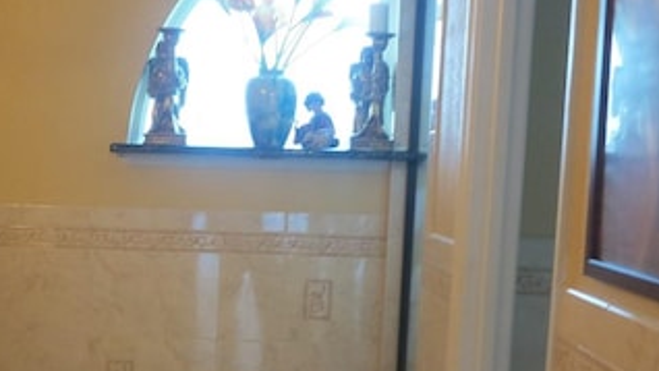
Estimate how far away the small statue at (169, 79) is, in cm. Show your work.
Edges: (166, 26), (166, 145)
Physical size: about 38.8 cm
Size in pixels = 145 - 26 = 119 px
Focal length: about 1040 px
Distance = focal length * physical size / size in pixels = 1040 * 38.8 / 119 = 339.1 cm
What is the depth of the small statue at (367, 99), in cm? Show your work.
Edges: (371, 36), (373, 151)
Physical size: about 37.0 cm
Size in pixels = sqrt((373 - 371)^2 + (151 - 36)^2) = 115 px
Distance = focal length * physical size / size in pixels = 1040 * 37.0 / 115 = 334.6 cm
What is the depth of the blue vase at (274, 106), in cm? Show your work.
Edges: (270, 70), (270, 150)
Physical size: about 25.9 cm
Size in pixels = 150 - 70 = 80 px
Distance = focal length * physical size / size in pixels = 1040 * 25.9 / 80 = 336.7 cm
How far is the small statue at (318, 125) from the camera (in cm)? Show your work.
Edges: (316, 92), (316, 151)
Physical size: about 19.4 cm
Size in pixels = 151 - 92 = 59 px
Distance = focal length * physical size / size in pixels = 1040 * 19.4 / 59 = 342.0 cm
